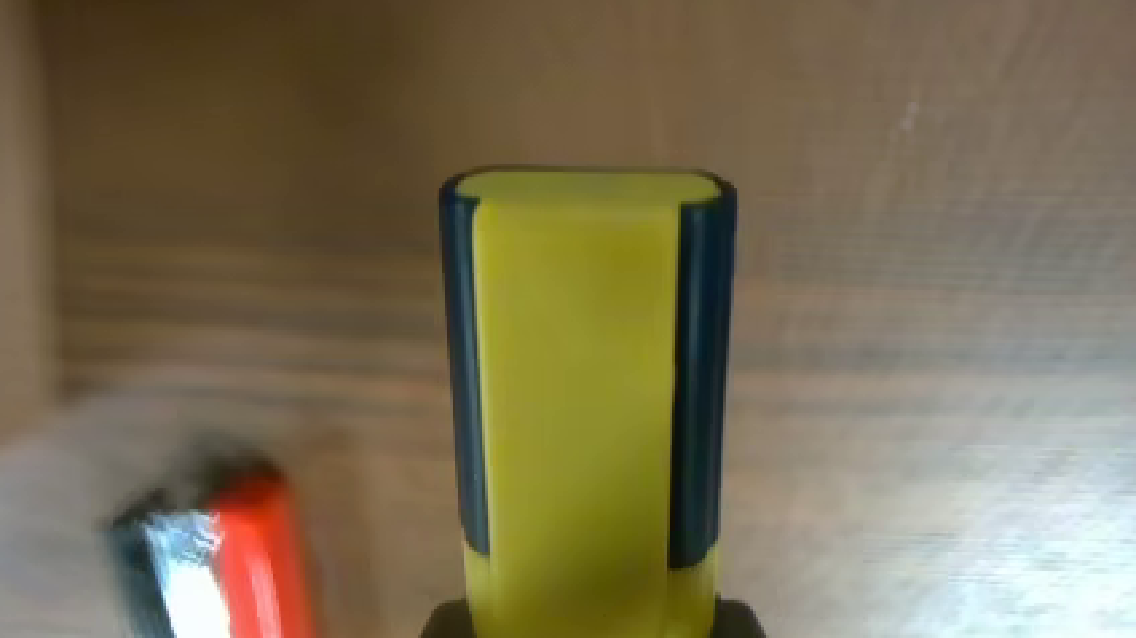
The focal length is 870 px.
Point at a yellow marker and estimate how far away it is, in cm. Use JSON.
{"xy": [585, 250], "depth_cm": 6.6}
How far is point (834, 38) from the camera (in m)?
0.174
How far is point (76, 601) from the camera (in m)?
0.228
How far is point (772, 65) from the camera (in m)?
0.176
